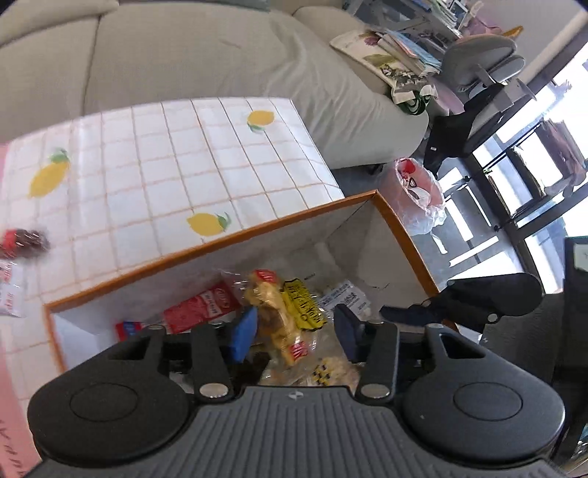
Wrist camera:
- the point at (93, 347) depth from viewpoint: 18.6 cm
- further back: the point at (206, 150) or the point at (496, 297): the point at (206, 150)
- proximity winner the point at (261, 231) vs the point at (292, 290): the point at (261, 231)
- camera range to the point at (276, 353): 21.6 cm
